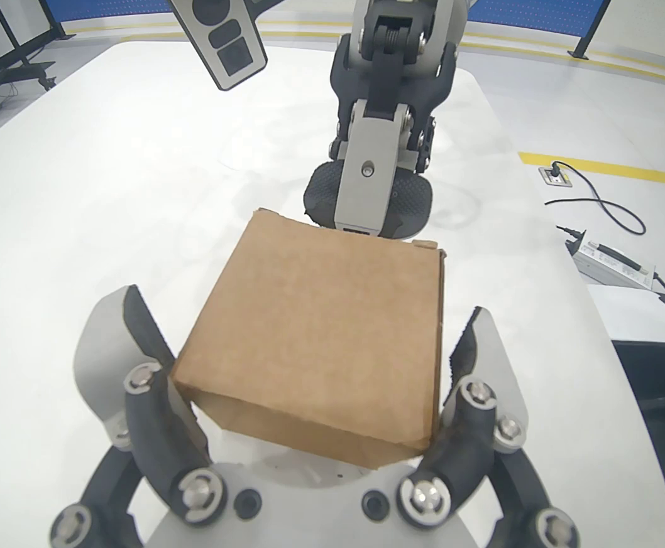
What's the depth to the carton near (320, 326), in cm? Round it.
10
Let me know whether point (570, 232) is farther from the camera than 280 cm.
No.
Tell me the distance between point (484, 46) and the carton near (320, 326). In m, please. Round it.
3.27
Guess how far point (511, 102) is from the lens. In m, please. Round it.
1.84
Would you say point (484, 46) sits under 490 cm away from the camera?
Yes.
